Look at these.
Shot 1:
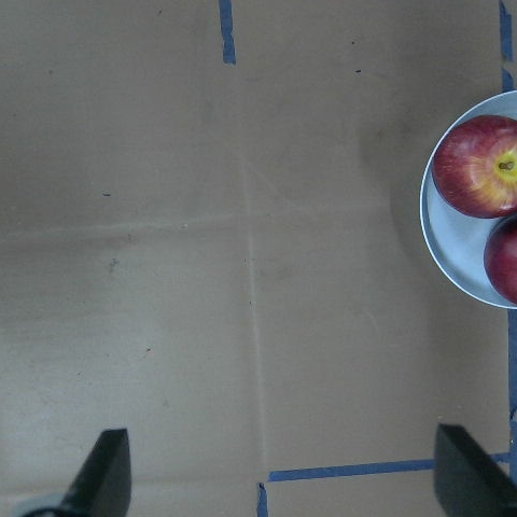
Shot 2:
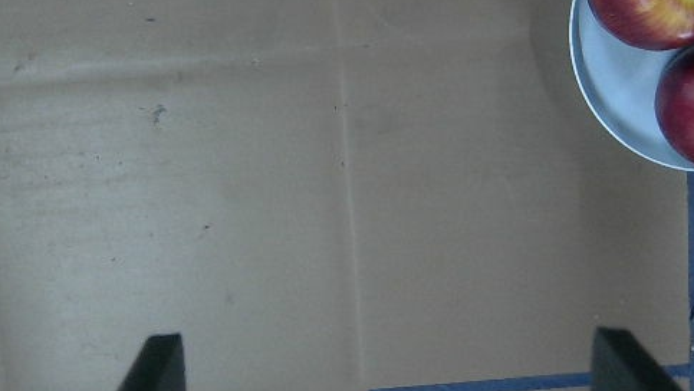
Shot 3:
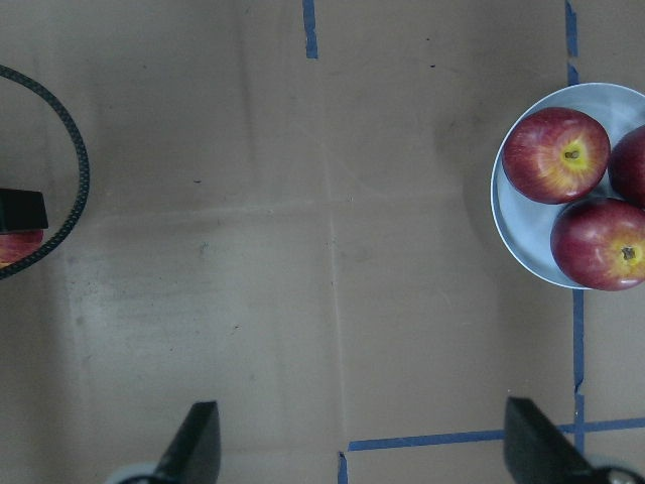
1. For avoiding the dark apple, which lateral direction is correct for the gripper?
Left.
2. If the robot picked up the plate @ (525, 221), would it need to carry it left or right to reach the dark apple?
Right.
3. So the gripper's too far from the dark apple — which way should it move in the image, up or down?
Up.
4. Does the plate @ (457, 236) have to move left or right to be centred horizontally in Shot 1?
Left.
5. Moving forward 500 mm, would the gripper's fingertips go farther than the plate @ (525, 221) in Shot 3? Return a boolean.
True
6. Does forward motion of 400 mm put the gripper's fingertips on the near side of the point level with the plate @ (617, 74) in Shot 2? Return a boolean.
False
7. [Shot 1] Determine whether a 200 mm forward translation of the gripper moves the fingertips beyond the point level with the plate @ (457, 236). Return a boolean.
False
